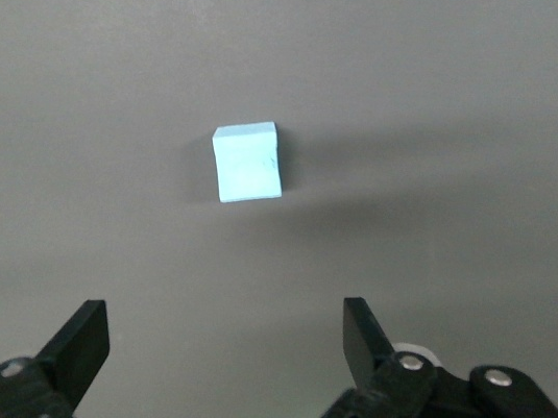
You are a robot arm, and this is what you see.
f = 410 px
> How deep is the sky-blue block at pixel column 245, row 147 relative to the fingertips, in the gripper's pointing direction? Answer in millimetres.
Looks like 207 mm.
